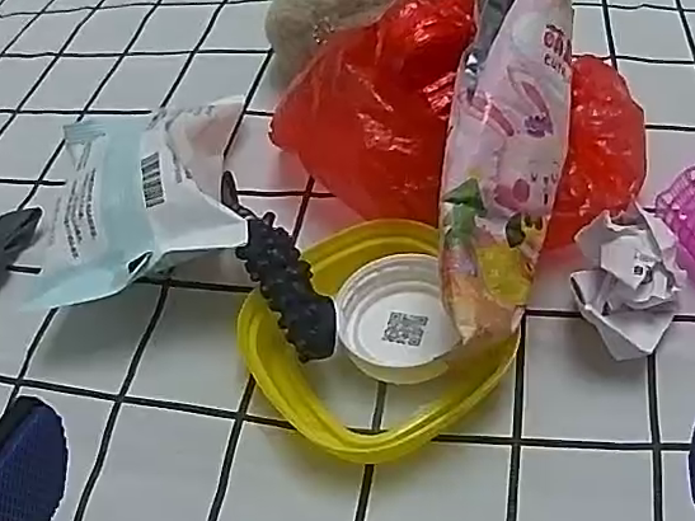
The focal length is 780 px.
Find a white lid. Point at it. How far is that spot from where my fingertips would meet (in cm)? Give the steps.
Where the fingertips would meet: pixel (378, 390), depth ≈ 13.1 cm
White lid: pixel (395, 325), depth ≈ 22.9 cm
Ahead = object depth - fingertip depth = 22.9 - 13.1 = 9.8 cm
Right of the fingertips ≈ 0.5 cm
Down from the fingertips ≈ 0.6 cm
Distance = sqrt(ahead^2 + right^2 + down^2) = sqrt(9.8^2 + 0.5^2 + 0.6^2) = 9.8 cm
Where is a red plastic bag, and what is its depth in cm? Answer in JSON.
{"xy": [361, 120], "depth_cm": 23.8}
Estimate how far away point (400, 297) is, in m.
0.24
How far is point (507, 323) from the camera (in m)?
0.20
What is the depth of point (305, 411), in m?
0.21
